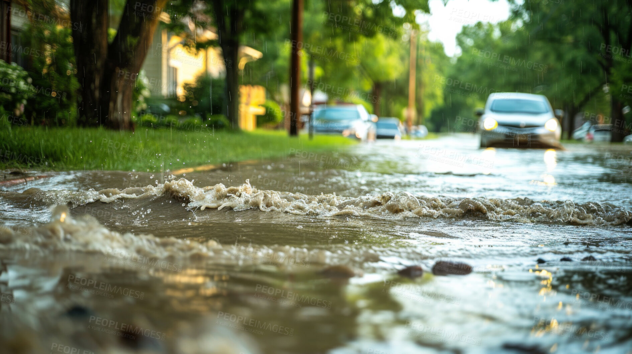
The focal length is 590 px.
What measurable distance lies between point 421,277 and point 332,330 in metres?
0.92

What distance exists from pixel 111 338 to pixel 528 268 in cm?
220

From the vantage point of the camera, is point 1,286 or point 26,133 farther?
point 26,133

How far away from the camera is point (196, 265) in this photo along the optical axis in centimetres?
308

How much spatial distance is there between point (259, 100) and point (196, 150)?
39.3 m

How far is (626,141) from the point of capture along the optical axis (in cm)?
3070

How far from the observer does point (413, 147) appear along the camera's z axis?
2114cm

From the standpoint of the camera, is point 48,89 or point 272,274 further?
point 48,89

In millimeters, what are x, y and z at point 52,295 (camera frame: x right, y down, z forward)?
(-1102, 494, 2449)

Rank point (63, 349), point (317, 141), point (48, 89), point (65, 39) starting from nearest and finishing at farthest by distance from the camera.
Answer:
point (63, 349) < point (48, 89) < point (65, 39) < point (317, 141)

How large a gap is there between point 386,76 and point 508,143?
3128cm

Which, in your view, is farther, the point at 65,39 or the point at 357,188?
the point at 65,39

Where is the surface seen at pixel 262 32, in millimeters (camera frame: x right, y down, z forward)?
(-2073, -5551, 22531)

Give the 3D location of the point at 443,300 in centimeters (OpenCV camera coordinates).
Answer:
(57, 55, 261)

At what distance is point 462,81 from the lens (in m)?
50.8

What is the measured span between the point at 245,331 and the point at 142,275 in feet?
2.90

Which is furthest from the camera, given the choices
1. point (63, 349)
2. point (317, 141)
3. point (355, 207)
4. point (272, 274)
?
point (317, 141)

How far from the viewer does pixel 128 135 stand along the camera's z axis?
32.8 feet

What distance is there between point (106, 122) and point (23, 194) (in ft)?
20.9

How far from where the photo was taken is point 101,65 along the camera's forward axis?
11453 millimetres

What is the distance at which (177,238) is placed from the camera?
3826 millimetres

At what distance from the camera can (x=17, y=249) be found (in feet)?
10.6

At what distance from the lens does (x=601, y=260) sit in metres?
3.45
